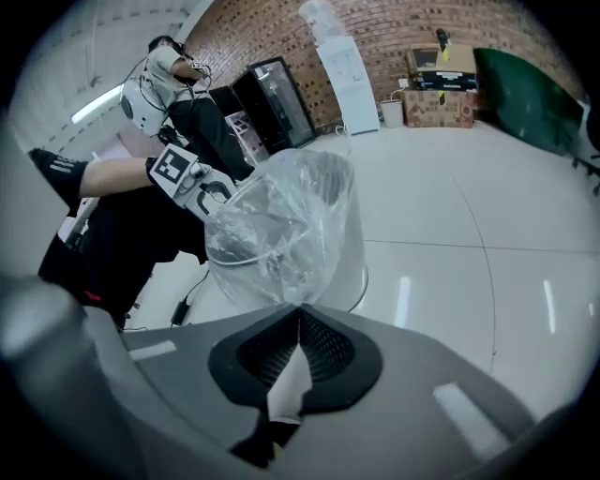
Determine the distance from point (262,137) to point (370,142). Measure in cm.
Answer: 131.3 centimetres
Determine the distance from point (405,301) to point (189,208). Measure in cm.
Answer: 53.1 centimetres
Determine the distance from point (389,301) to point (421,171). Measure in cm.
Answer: 61.9 centimetres
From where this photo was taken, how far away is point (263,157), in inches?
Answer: 74.6 inches
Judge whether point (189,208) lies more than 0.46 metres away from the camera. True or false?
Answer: false
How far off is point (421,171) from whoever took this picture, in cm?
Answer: 50.7 centimetres
